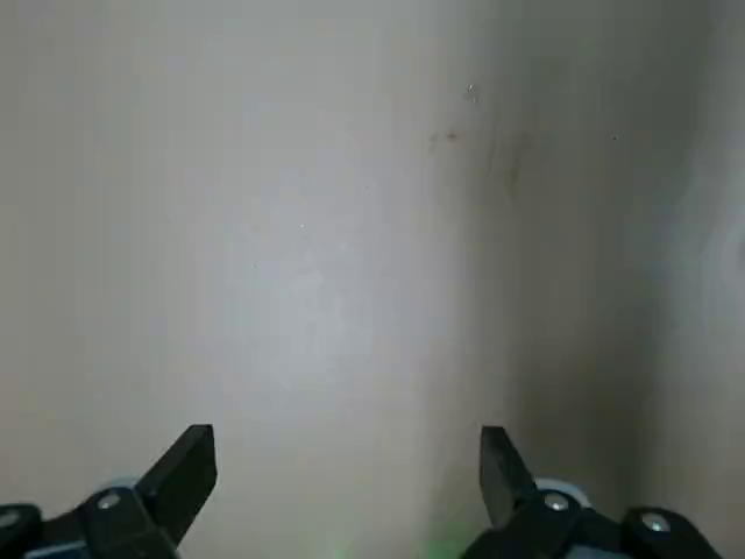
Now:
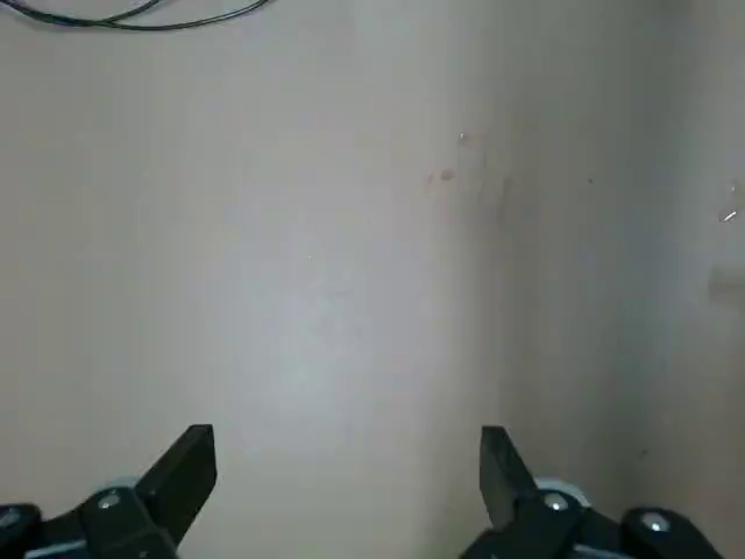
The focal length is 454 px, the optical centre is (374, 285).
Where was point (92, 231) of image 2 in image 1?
[62, 201]
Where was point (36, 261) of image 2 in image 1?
[3, 235]
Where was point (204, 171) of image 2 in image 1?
[181, 132]
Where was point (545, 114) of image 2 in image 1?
[566, 60]
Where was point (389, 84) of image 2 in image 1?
[387, 26]
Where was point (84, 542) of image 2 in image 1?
on the gripper
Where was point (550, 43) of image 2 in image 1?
out of view
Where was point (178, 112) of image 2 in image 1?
[147, 63]
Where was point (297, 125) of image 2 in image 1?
[283, 77]
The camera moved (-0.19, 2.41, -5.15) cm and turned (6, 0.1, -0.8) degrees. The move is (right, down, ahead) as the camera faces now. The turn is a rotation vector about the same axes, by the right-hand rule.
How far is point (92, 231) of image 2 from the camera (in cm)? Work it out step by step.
Same point in image 1: (62, 201)
Lens distortion: small
Corrected for the turn = (62, 201) rotated by (-6, -0.1, 0.8) degrees = (66, 245)
Shift in x = 66 - 92 = -26 px
Pixels from centre = 66 - 374 = -308 px
Depth = (focal length * move right - pixels from centre * move ahead) / shift = (454 * (-0.19) - (-308) * (-5.15)) / (-26) = (-86.26 - 1586.2) / (-26) = -1672.46 / (-26) = 64.3 cm
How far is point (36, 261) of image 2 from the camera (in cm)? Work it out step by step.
Same point in image 1: (3, 235)
Lens distortion: small
Corrected for the turn = (3, 235) rotated by (-6, -0.1, 0.8) degrees = (5, 278)
Shift in x = 5 - 36 = -31 px
Pixels from centre = 5 - 374 = -369 px
Depth = (focal length * move right - pixels from centre * move ahead) / shift = (454 * (-0.19) - (-369) * (-5.15)) / (-31) = (-86.26 - 1900.35) / (-31) = -1986.61 / (-31) = 64.1 cm
